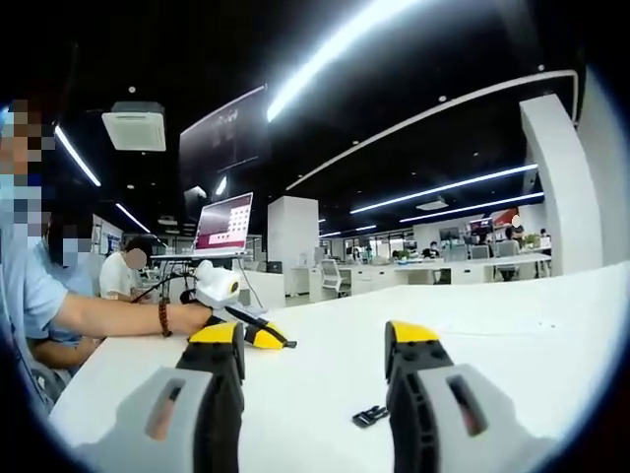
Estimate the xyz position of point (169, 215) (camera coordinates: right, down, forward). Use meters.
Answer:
(-4.189, -0.585, 4.967)

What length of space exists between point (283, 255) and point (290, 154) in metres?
2.467

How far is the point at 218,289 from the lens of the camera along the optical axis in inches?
13.28

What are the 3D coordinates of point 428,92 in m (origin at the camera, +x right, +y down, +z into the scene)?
(1.440, -1.805, 1.861)

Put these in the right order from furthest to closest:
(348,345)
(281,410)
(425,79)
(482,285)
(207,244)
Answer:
(425,79)
(207,244)
(482,285)
(348,345)
(281,410)

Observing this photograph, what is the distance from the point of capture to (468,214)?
15.031 feet

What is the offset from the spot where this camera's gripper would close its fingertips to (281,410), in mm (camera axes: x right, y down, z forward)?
(-44, 119, 23)

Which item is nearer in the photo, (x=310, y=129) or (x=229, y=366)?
(x=229, y=366)

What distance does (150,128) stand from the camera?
1.814 m

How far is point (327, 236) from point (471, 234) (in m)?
3.965

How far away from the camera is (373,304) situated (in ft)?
2.117

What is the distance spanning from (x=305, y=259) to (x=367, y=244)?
1.612 meters

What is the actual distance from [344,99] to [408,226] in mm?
3758

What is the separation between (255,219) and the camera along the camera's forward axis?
5.700 meters

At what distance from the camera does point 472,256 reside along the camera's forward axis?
3.652 m

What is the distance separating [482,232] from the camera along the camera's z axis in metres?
4.103

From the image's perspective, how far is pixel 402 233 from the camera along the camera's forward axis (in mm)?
4982

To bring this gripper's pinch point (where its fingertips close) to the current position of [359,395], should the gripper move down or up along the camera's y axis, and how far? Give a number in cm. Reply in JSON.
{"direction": "down", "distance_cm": 11.8}

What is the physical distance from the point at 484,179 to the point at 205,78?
5898 mm

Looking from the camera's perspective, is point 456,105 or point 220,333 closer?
point 220,333

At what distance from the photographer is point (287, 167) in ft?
13.154

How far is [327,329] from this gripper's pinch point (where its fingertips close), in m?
0.329

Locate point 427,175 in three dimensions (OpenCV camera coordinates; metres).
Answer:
(2.581, -1.357, 4.106)

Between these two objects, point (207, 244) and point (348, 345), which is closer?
point (348, 345)

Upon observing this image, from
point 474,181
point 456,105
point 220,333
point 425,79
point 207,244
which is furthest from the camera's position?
point 474,181

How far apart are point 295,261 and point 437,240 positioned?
3.696 m

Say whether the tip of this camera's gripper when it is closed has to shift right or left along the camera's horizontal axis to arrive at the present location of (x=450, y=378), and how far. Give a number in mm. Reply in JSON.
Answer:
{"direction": "right", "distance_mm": 36}
